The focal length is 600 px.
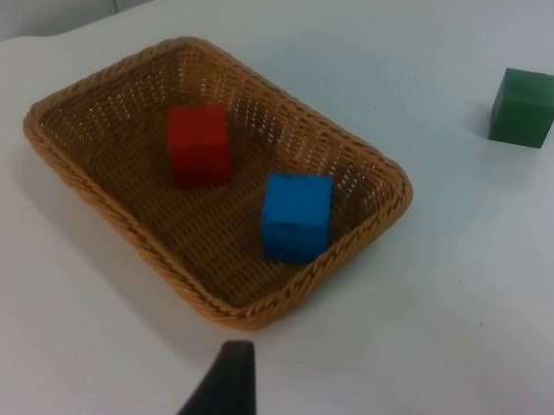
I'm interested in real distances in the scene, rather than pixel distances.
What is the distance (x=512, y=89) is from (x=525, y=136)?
1.85 inches

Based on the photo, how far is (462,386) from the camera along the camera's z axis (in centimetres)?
41.5

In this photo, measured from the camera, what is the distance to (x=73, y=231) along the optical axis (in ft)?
1.657

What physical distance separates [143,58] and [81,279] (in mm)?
214

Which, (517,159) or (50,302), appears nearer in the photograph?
(50,302)

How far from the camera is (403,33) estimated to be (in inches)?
27.49

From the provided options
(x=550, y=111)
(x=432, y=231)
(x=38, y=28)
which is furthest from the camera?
(x=38, y=28)

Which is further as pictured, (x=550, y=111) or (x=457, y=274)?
(x=550, y=111)

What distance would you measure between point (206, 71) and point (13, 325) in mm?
285

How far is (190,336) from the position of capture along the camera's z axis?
439 mm

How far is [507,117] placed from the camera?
553 millimetres

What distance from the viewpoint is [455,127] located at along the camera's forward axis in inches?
23.27

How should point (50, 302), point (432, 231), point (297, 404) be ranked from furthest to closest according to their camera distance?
point (432, 231) > point (50, 302) > point (297, 404)

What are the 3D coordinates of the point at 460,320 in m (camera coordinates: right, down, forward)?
(0.137, 0.084, 0.449)

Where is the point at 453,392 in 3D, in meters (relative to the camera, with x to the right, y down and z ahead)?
(0.120, 0.126, 0.411)

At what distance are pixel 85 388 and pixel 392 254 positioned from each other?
0.834 feet

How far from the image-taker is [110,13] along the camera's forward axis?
757 mm

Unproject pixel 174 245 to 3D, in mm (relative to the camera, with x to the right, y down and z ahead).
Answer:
(-83, 30, 481)

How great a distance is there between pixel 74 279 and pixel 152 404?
12.8 cm

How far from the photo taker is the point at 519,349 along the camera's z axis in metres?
0.433

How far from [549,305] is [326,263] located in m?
0.183

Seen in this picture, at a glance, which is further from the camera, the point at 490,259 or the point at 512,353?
the point at 490,259

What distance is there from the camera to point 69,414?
40.1 cm
